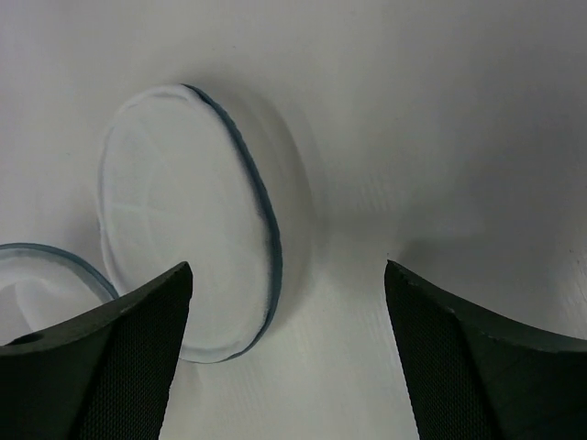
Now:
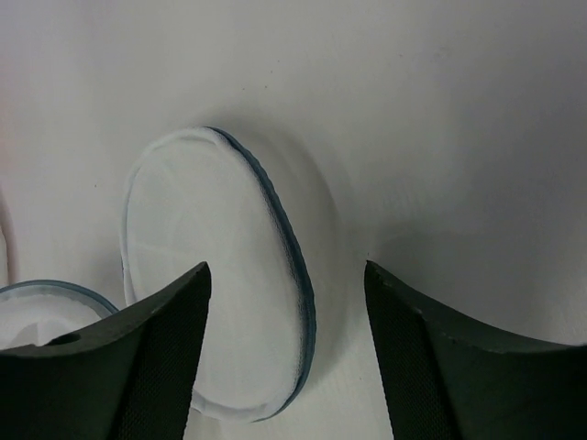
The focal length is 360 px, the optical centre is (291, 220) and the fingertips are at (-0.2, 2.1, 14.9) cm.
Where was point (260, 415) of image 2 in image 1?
[233, 352]
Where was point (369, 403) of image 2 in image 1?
[331, 332]
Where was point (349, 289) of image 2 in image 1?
[312, 233]
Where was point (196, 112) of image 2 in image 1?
[167, 71]
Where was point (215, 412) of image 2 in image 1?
[193, 355]
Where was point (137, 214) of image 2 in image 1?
[112, 173]
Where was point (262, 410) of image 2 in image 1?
[235, 347]
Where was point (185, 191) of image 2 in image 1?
[160, 149]
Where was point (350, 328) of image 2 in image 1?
[315, 269]
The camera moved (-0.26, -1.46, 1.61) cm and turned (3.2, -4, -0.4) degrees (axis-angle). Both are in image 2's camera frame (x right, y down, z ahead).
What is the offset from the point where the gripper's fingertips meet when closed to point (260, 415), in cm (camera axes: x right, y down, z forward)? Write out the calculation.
Match in image 1: (233, 352)
Lens distortion: small
With the camera's turn undone = (233, 352) rotated by (-3.2, 4, 0.4) degrees = (257, 374)
Disparity in y = 374 − 415 = -41 px
Pixels from centre = 374 − 220 = 154 px
Depth = (focal length × move down − pixels from centre × move ahead) / disparity = (360 × (-1.46) − 154 × 1.61) / (-41) = (-525.6 − 247.94) / (-41) = -773.54 / (-41) = 18.9 cm
Right of the camera = (x − centre x) × depth / focal length = (260 − 291) × 18.9 / 360 = -1.6 cm
Down from the camera = (y − centre y) × depth / focal length = (415 − 220) × 18.9 / 360 = 10.2 cm
Offset = (right, down, depth) − fingertips = (-1.6, 10.2, 18.9) − (-0.2, 2.1, 14.9) = (-1.4, 8.1, 4.0) cm
Between the fingers? no
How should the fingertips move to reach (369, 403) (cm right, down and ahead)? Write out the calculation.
Match in image 1: (331, 332)
Lens distortion: small
With the camera's turn undone = (331, 332) rotated by (-3.2, 4, 0.4) degrees = (357, 356)
Disparity in y = 356 − 403 = -47 px
Pixels from centre = 356 − 220 = 136 px
Depth = (focal length × move down − pixels from centre × move ahead) / disparity = (360 × (-1.46) − 136 × 1.61) / (-47) = (-525.6 − 218.96) / (-47) = -744.56 / (-47) = 15.8 cm
Right of the camera = (x − centre x) × depth / focal length = (369 − 291) × 15.8 / 360 = 3.4 cm
Down from the camera = (y − centre y) × depth / focal length = (403 − 220) × 15.8 / 360 = 8.0 cm
Offset = (right, down, depth) − fingertips = (3.4, 8.0, 15.8) − (-0.2, 2.1, 14.9) = (3.6, 5.9, 0.9) cm
Between the fingers? no
